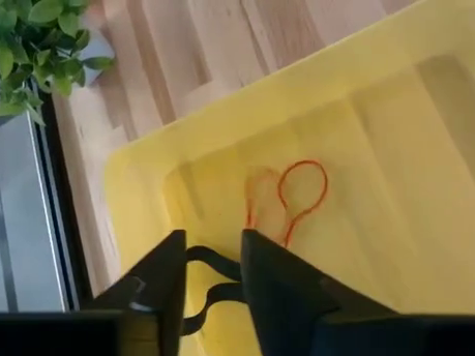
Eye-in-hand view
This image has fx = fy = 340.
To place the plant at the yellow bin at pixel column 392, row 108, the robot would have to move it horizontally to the right in the image.
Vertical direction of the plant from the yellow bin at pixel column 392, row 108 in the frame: up
